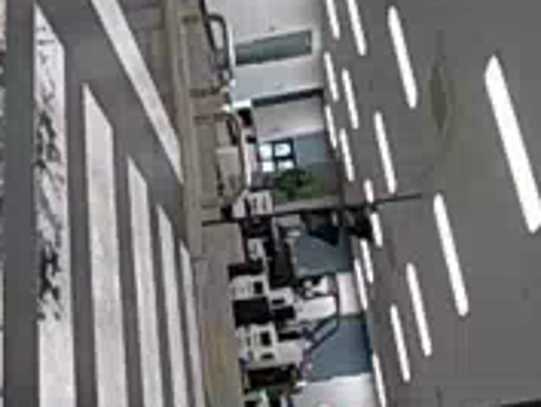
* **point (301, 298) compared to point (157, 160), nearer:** Point (157, 160).
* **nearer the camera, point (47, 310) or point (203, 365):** Point (47, 310).
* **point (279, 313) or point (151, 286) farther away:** Point (279, 313).
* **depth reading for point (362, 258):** 24.5 feet.
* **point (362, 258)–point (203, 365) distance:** 7.0 feet.
